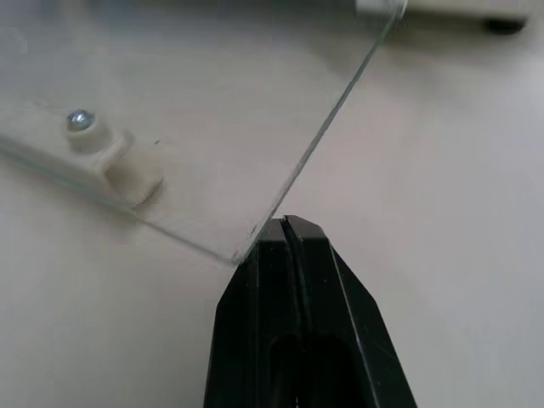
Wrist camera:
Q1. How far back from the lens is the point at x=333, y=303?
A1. About 2.4 in.

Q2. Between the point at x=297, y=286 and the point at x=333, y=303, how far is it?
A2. About 0.3 in.

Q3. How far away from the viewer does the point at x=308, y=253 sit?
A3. About 2.8 in.

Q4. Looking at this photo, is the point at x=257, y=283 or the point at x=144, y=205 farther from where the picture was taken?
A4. The point at x=144, y=205.

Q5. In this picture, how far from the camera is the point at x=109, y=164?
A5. About 4.2 in.

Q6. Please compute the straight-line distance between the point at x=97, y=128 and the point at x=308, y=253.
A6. About 3.0 in.

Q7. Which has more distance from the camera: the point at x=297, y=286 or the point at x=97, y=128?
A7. The point at x=97, y=128.

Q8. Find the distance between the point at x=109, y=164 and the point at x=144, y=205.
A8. About 0.7 in.

